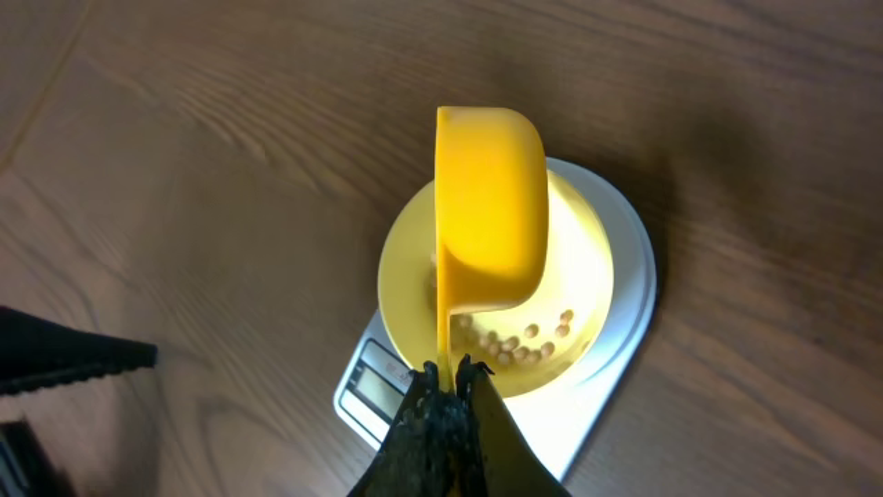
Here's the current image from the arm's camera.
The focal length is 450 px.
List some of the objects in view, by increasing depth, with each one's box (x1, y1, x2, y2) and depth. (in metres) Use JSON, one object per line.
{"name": "yellow bowl", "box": [378, 171, 614, 398], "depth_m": 0.225}
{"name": "white kitchen scale", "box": [334, 157, 657, 480], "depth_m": 0.244}

